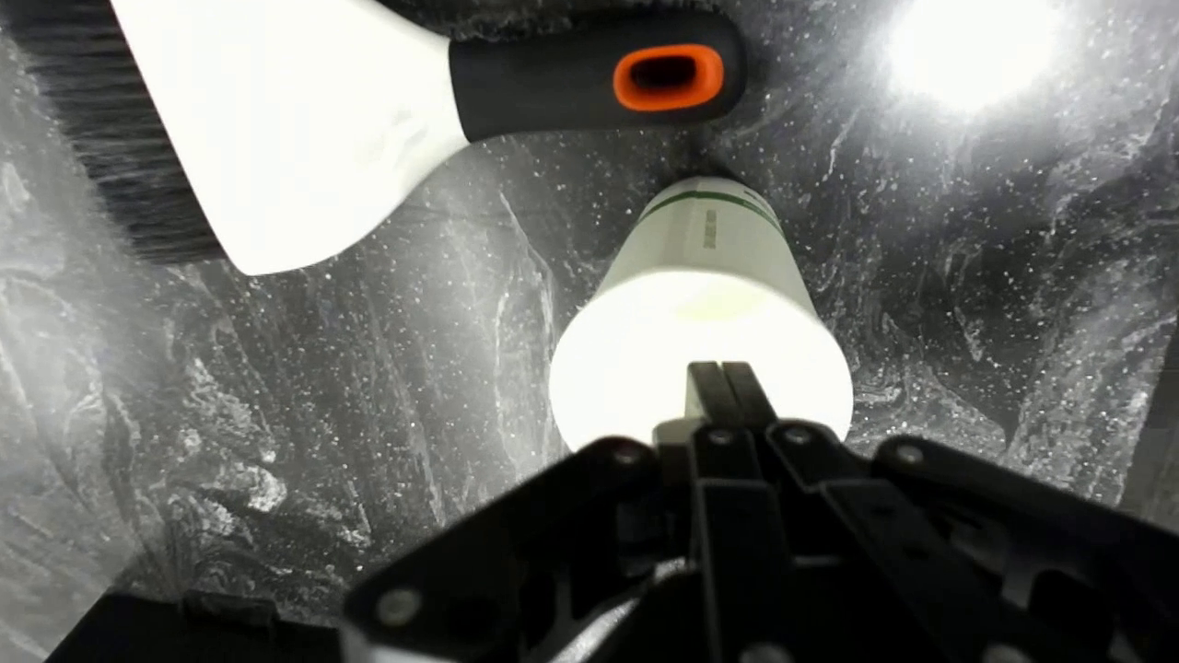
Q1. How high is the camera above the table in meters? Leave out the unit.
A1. 0.268

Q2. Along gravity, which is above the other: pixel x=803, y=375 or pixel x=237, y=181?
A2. pixel x=803, y=375

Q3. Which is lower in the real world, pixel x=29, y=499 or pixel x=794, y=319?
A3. pixel x=29, y=499

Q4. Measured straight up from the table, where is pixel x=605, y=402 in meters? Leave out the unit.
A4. 0.107

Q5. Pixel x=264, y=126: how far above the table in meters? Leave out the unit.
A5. 0.035

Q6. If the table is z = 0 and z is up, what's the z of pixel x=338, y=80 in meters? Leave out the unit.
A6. 0.033

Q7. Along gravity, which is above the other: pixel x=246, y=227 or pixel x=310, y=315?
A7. pixel x=246, y=227

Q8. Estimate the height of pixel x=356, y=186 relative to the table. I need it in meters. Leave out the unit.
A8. 0.032

